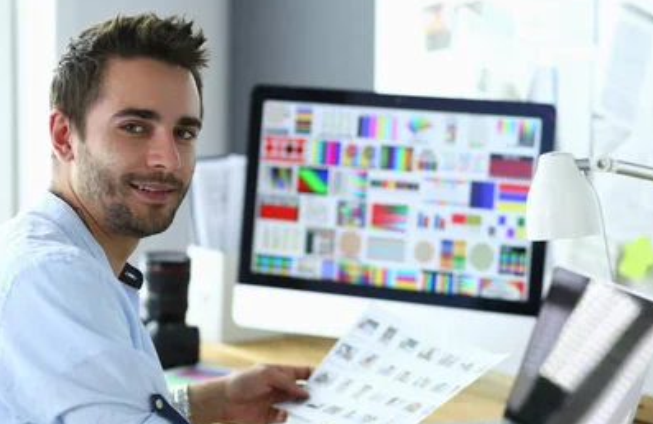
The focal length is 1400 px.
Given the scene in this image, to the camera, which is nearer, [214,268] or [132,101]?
[132,101]

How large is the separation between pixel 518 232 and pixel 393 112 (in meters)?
0.30

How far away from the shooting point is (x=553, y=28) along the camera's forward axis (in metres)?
2.43

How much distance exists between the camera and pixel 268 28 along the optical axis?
3104 mm

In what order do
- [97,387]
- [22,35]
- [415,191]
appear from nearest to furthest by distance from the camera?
1. [97,387]
2. [415,191]
3. [22,35]

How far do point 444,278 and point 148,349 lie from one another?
726mm

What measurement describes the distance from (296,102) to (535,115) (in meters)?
0.43

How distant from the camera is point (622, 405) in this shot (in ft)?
6.30

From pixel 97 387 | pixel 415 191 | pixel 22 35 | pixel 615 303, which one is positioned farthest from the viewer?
pixel 22 35

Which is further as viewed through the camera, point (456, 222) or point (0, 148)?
point (0, 148)

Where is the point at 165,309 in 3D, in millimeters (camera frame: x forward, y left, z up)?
(2505, 288, -175)

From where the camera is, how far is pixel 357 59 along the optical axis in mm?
2881

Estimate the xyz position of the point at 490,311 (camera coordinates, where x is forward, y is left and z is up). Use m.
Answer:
(2.30, -0.27, -0.16)

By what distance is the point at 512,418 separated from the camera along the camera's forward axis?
85.1 inches

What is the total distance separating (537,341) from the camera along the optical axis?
216cm

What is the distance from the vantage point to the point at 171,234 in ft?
10.1

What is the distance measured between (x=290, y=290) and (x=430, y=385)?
0.55 m

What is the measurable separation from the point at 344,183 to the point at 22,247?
891mm

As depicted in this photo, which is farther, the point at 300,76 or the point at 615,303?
the point at 300,76

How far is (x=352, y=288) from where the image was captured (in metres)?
2.41

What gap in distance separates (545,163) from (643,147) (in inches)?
19.9

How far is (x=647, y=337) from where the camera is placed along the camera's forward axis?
6.29 feet

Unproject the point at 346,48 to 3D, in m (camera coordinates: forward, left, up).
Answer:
(2.91, -0.04, 0.34)
